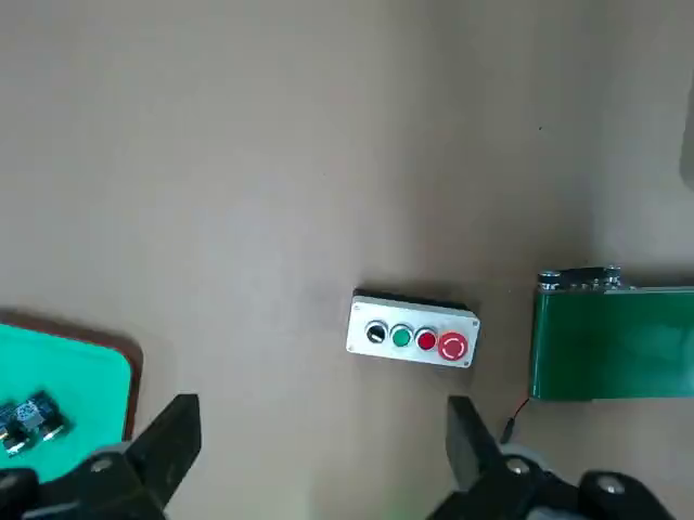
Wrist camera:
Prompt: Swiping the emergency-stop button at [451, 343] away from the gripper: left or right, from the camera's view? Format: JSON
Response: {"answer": "right"}

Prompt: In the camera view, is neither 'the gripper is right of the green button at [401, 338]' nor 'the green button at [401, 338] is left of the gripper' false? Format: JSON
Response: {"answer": "no"}

